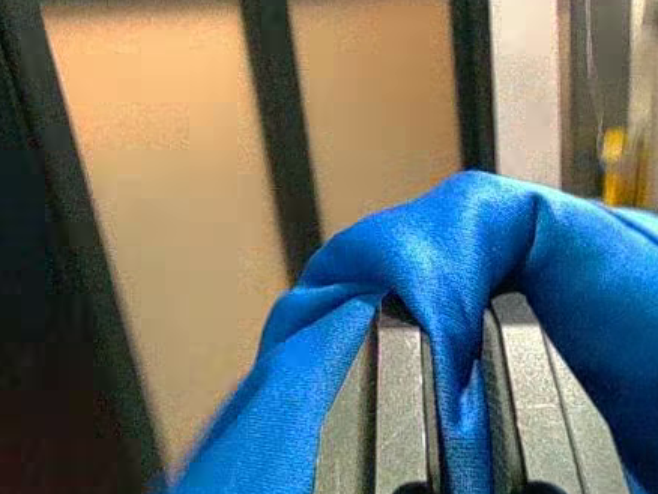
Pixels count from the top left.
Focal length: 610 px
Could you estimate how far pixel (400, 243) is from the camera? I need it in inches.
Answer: It's 3.9 inches away.
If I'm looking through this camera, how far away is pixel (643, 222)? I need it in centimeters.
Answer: Somewhere near 11.5 centimeters.
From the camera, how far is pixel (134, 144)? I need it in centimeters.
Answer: The camera is 69.0 centimeters from pixel (134, 144).
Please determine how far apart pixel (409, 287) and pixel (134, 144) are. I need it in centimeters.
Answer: I get 65.0 centimeters.
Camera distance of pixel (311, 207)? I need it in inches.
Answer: That's 32.8 inches.
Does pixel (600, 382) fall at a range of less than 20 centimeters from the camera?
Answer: yes
